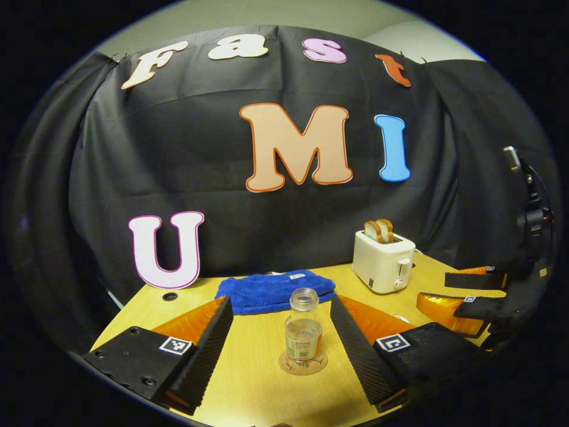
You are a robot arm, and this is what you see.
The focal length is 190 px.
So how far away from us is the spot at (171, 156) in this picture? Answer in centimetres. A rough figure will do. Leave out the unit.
49
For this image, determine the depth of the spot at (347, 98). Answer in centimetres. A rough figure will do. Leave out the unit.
53
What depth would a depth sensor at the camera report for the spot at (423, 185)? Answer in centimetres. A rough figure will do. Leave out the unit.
67
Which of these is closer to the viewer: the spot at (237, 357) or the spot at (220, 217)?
spot at (237, 357)
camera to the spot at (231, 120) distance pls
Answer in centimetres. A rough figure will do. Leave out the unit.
49
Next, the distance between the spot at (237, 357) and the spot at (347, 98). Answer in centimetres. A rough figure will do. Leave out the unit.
88
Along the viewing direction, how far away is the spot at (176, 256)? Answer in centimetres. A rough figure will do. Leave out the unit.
56
